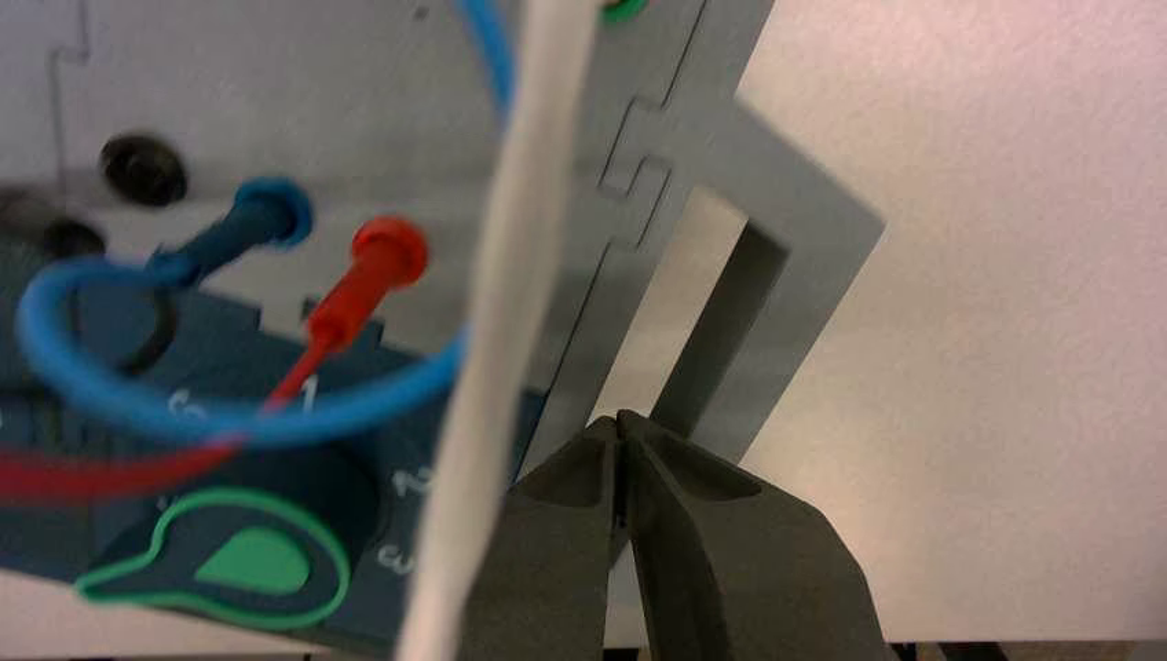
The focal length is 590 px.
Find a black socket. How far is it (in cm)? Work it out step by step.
Location: (143, 168)
Opposite edges: (101, 170), (186, 170)
Size in the image = 186 - 101 = 85 px
Actual size ≈ 1.7 cm
Distance from the camera = focal length · actual size / size in the image = 590 · 1.7 / 85 = 11.8 cm
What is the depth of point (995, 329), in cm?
22.1
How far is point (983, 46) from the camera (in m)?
0.18
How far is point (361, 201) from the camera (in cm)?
11.9
